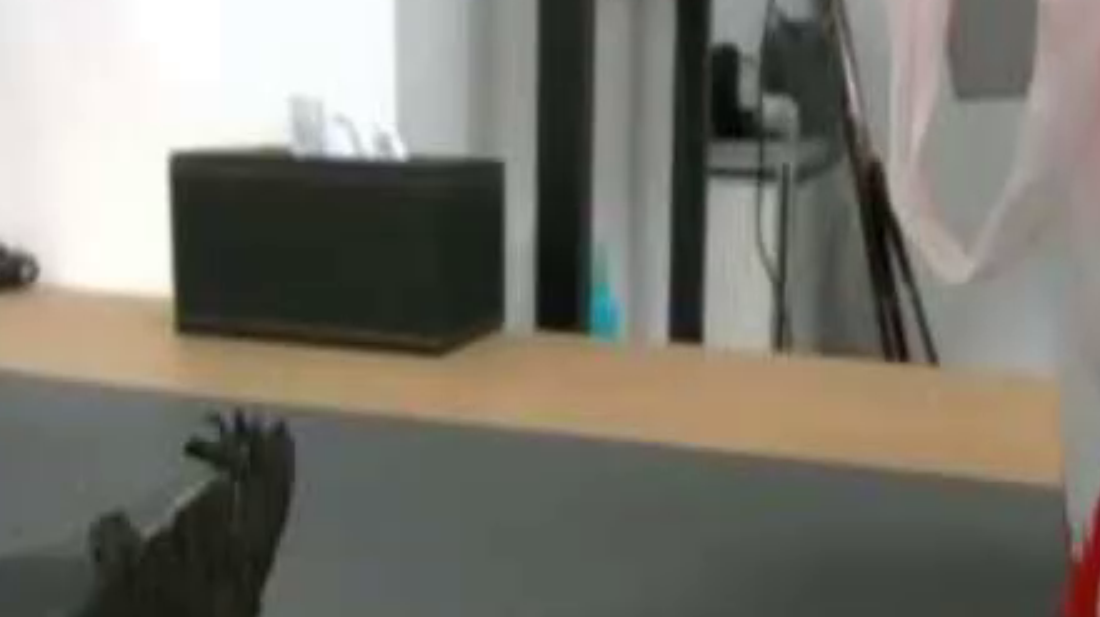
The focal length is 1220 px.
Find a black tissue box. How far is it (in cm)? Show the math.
Location: (296, 246)
Opposite edges: (174, 241), (504, 257)
Apparent span = √((504 − 174)² + (257 − 241)²) = 330 px
Real span ≈ 22.7 cm
Depth = focal length × real span / apparent span = 1220 × 22.7 / 330 = 83.9 cm
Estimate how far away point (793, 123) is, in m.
2.40
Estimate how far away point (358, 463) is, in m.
0.60
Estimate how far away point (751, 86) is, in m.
2.26
